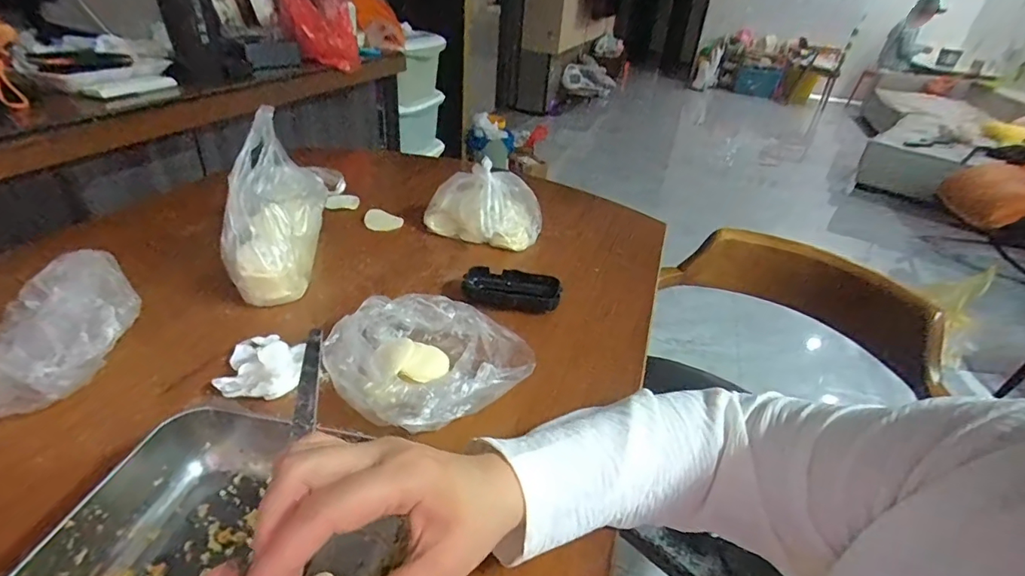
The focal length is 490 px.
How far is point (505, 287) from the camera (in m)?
0.55
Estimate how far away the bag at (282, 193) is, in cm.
55.2
